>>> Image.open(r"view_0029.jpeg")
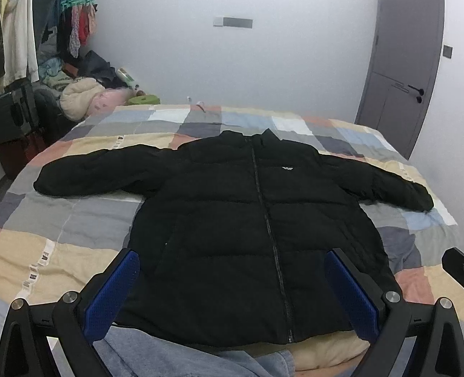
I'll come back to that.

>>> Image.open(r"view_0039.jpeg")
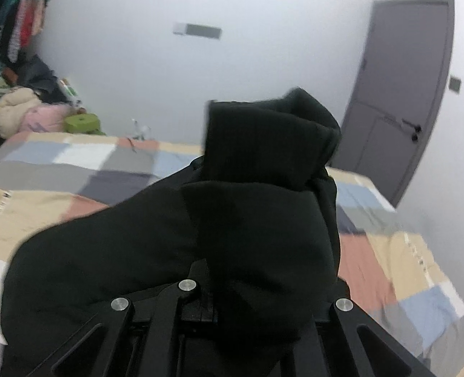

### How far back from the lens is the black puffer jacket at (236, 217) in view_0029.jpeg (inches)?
In camera coordinates, the black puffer jacket at (236, 217) in view_0029.jpeg has a depth of 18.7 in.

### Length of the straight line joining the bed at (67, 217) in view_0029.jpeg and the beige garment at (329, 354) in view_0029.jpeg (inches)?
The direct distance between the bed at (67, 217) in view_0029.jpeg and the beige garment at (329, 354) in view_0029.jpeg works out to 25.9 in.

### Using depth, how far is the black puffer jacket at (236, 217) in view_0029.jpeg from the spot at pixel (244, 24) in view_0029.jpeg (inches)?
Straight-line distance, the black puffer jacket at (236, 217) in view_0029.jpeg to the spot at pixel (244, 24) in view_0029.jpeg: 72.1 in.

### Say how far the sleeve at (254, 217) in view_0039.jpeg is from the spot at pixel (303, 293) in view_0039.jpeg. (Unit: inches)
From the sleeve at (254, 217) in view_0039.jpeg to the spot at pixel (303, 293) in view_0039.jpeg it is 1.3 in.

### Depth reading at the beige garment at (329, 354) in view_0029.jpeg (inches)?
The z-distance from the camera to the beige garment at (329, 354) in view_0029.jpeg is 10.7 in.

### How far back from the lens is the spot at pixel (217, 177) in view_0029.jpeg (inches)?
The distance between the camera and the spot at pixel (217, 177) in view_0029.jpeg comes out to 22.4 in.

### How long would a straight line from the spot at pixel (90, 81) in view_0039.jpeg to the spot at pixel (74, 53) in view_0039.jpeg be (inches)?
The Euclidean distance from the spot at pixel (90, 81) in view_0039.jpeg to the spot at pixel (74, 53) in view_0039.jpeg measures 12.0 in.

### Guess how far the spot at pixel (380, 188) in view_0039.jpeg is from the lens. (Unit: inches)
The spot at pixel (380, 188) in view_0039.jpeg appears at a camera distance of 52.1 in.

